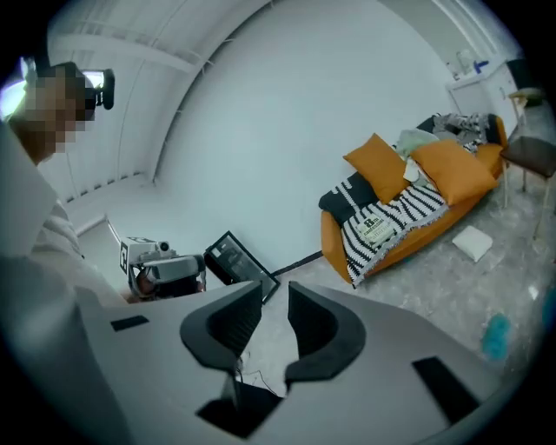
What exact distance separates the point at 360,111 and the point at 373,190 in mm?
723

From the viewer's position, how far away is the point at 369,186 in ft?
3.227

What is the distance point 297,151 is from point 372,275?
1.279 meters

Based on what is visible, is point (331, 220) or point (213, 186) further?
point (213, 186)

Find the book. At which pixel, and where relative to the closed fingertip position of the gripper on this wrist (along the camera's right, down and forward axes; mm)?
(375, 228), offset (640, -5, 624)

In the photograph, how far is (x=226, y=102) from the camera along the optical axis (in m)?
1.134

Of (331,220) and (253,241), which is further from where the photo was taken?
(253,241)

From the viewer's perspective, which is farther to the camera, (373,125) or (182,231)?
(182,231)

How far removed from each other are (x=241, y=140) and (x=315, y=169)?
856mm

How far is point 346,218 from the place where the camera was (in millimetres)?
1150

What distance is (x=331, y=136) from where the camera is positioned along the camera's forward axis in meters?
1.023

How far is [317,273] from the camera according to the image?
1.426m

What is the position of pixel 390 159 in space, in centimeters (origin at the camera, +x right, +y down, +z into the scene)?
(86.7, -46.9, 76.9)

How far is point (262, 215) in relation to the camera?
1.541 metres

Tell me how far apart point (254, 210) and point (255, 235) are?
334mm

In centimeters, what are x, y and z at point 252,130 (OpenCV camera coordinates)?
(-25.9, -93.4, 120.1)

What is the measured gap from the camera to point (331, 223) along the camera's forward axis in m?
1.031

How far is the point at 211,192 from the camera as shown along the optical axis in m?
1.618
